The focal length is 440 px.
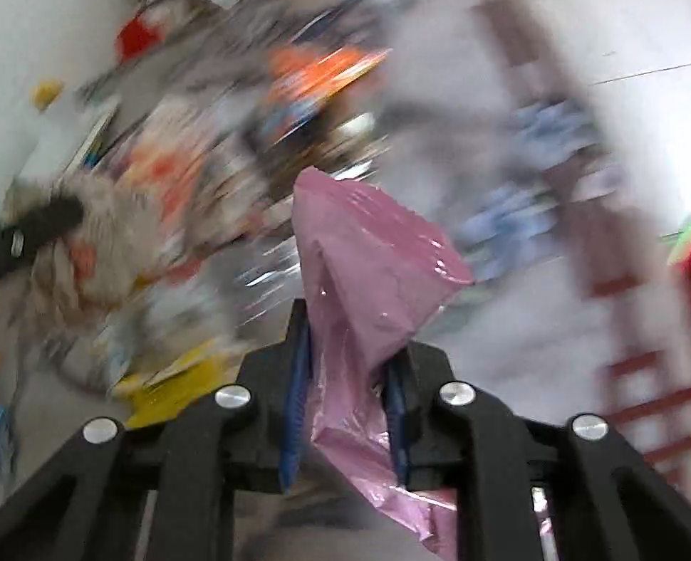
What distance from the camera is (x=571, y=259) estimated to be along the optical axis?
0.256 meters

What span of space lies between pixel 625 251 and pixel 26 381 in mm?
602

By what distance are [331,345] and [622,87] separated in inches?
57.92

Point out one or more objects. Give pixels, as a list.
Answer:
- newspaper (98, 211)
- pink plastic bag (369, 268)

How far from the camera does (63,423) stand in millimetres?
363

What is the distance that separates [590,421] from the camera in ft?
0.241

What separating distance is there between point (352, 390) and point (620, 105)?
4.604 ft

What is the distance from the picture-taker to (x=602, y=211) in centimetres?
25.8

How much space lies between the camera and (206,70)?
55.8 cm

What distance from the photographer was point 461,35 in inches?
15.23

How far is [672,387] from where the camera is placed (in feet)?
0.644

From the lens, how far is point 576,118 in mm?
295

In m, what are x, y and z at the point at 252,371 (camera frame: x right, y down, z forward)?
(-0.021, 0.021, 0.096)

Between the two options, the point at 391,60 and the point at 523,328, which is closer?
the point at 523,328

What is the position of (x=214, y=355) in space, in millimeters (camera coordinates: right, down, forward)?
(-84, 50, 272)

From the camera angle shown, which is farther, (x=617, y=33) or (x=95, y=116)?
(x=617, y=33)

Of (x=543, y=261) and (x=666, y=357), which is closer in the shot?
(x=666, y=357)

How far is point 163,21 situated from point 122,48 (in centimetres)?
13.9
